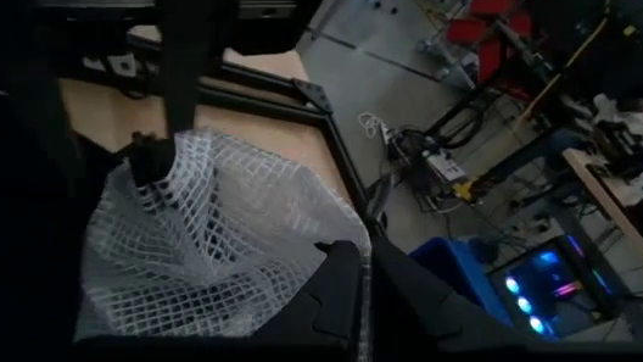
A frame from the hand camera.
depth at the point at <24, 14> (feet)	0.4
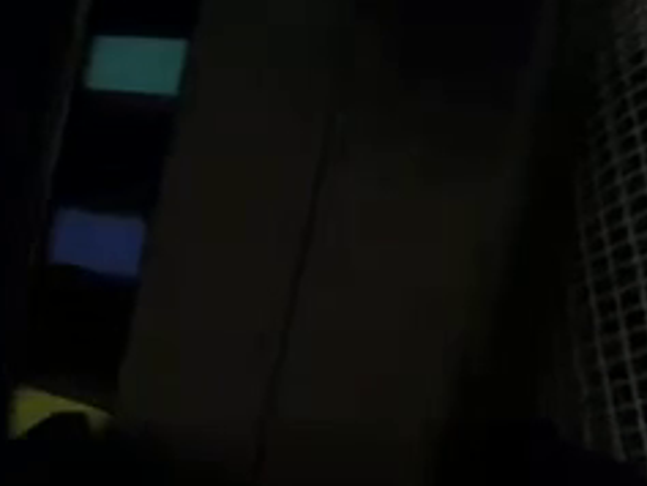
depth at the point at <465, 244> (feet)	0.3
